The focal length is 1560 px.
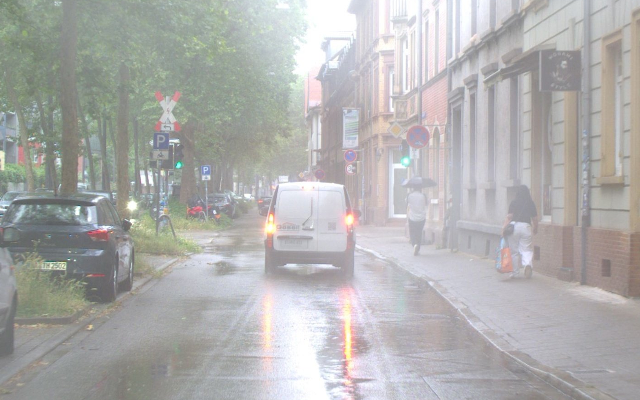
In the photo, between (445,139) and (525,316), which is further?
(445,139)

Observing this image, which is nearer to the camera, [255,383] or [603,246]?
[255,383]

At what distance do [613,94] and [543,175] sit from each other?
6.01 m

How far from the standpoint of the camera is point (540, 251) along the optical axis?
2626 centimetres

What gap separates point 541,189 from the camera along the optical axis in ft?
86.4

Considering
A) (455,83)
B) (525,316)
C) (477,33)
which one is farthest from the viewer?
(455,83)

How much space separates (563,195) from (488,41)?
27.6 feet

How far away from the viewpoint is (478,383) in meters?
12.8

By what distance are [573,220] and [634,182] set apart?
475 centimetres

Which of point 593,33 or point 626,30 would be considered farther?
point 593,33

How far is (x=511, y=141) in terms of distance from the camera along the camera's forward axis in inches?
1286

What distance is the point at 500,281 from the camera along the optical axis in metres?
26.4

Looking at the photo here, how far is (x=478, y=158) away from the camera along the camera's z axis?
38238 millimetres

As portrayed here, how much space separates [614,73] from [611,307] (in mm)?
4138

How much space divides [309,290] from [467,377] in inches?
646

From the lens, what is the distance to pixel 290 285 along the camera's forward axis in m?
29.6

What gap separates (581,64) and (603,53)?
457 millimetres

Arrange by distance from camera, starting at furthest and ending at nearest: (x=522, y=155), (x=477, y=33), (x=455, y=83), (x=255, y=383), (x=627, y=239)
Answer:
(x=455, y=83), (x=477, y=33), (x=522, y=155), (x=627, y=239), (x=255, y=383)

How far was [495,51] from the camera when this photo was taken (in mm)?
35246

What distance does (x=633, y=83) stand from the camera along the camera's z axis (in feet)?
72.4

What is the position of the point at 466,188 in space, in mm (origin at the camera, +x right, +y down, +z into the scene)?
(3806, -291, 40587)

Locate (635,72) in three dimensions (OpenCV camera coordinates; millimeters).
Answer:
(4427, -1772, 22067)

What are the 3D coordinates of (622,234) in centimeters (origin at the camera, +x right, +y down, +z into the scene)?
(413, 47, 2141)
